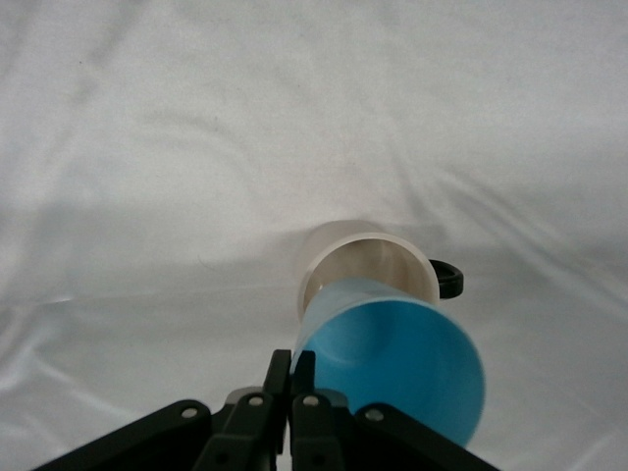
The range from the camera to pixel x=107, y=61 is 0.283 meters.
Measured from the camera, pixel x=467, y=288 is 0.348 meters away.
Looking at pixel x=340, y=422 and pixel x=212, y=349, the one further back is pixel x=212, y=349.
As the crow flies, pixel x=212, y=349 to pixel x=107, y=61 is 0.245 meters.
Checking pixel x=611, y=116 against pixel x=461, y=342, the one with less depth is pixel x=461, y=342.
